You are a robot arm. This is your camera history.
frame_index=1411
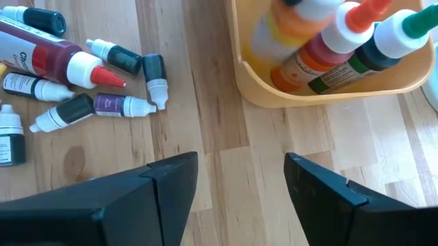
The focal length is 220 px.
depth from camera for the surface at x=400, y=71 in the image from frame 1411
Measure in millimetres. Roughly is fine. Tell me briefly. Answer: 178 mm or so.
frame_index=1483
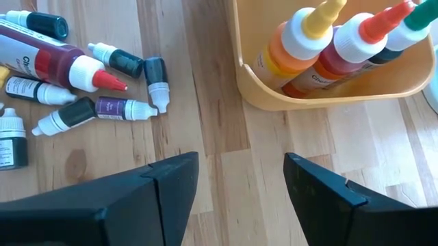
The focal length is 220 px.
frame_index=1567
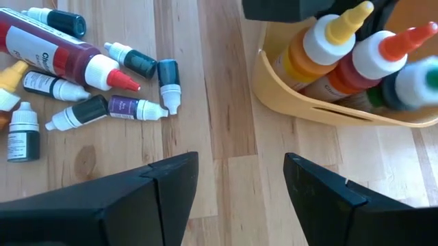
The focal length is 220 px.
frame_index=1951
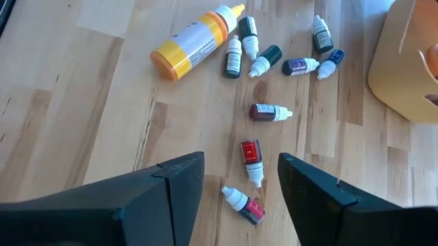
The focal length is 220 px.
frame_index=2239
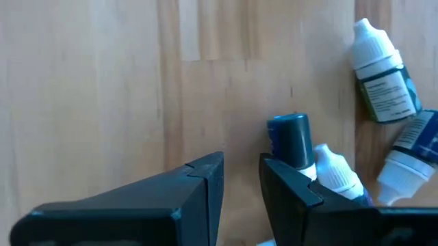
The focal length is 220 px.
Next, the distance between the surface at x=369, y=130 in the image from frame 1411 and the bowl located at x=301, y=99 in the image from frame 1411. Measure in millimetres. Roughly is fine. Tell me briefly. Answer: approx 143 mm
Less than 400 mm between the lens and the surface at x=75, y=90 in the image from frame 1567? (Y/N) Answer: Y
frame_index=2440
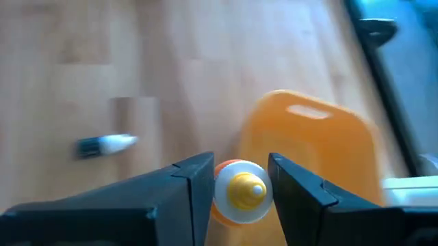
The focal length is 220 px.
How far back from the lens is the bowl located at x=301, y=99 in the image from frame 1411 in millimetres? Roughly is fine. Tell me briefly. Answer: Depth: 142 mm.
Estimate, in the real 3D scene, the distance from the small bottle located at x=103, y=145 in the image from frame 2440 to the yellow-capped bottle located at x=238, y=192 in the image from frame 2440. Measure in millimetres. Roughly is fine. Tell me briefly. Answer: Approximately 163 mm.
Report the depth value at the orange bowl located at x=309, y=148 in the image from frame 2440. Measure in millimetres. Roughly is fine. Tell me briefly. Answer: Maybe 292 mm.
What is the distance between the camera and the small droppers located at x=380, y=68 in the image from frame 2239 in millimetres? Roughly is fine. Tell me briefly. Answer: Approximately 96 mm.
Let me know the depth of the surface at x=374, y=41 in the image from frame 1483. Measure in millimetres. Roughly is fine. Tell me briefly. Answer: 130 mm or so.
